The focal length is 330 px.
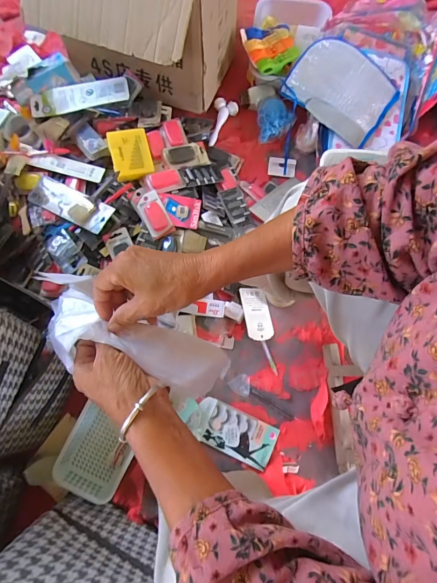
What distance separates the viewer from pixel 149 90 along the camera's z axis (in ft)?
2.848

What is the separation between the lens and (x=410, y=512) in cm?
20.3

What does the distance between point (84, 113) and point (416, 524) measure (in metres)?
0.927

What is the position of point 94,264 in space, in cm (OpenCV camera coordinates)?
(-28.2, -6.2, 75.3)

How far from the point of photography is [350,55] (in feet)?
2.775

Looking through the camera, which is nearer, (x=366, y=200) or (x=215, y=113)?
(x=366, y=200)

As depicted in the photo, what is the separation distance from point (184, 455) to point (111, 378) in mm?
91

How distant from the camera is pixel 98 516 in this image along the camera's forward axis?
0.609m

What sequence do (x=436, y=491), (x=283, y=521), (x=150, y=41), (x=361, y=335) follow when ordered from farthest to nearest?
1. (x=150, y=41)
2. (x=361, y=335)
3. (x=283, y=521)
4. (x=436, y=491)

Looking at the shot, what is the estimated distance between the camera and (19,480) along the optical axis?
66.7 centimetres

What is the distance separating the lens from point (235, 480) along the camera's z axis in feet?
1.437

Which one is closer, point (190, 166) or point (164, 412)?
point (164, 412)

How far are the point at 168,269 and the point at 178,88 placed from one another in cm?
73.7

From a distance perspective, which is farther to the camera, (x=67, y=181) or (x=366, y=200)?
(x=67, y=181)

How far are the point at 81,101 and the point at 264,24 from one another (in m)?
0.588

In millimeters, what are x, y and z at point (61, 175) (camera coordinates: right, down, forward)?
(-372, -275, 780)

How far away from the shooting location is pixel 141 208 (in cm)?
75.5

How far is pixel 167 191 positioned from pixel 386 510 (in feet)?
2.349

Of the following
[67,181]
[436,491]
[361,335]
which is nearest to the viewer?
[436,491]

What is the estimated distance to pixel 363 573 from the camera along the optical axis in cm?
24.2

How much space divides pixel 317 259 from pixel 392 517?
0.655ft

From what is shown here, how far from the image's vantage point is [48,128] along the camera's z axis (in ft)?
2.565

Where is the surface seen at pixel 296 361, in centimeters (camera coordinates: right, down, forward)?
(18.1, 16.1, 76.2)
